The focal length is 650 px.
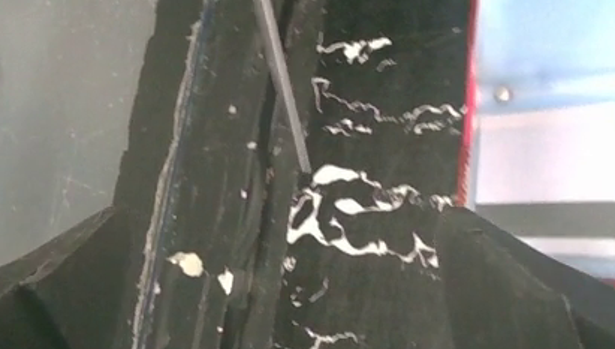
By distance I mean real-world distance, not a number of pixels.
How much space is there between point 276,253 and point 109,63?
0.744 feet

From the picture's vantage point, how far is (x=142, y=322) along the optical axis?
0.378 meters

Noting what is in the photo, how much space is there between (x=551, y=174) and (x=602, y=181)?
18 mm

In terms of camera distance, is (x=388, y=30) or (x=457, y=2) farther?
(x=388, y=30)

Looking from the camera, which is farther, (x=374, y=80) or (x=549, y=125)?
(x=374, y=80)

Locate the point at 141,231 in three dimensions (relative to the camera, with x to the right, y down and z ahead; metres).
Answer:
(-0.102, 0.034, 0.397)

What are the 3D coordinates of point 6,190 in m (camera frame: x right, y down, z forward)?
(-0.248, 0.013, 0.529)

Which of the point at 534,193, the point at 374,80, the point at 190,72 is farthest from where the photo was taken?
the point at 190,72

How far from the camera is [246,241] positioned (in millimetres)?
347

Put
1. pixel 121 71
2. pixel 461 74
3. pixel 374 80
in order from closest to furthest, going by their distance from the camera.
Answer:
pixel 461 74
pixel 374 80
pixel 121 71

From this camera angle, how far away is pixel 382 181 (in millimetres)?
295

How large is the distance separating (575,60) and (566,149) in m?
0.034

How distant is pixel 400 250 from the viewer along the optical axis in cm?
28.1

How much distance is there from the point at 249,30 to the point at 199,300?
6.22 inches

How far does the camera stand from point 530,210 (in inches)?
9.44

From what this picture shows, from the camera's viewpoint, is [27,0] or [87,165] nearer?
[87,165]

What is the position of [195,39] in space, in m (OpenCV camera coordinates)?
(-0.071, -0.085, 0.405)

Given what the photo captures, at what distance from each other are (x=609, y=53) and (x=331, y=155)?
133 mm

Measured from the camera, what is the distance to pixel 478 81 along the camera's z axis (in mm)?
267

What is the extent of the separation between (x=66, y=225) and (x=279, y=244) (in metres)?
0.201

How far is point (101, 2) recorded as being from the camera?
1.648 ft

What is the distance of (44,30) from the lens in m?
0.558

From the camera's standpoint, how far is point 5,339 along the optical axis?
9.6 centimetres
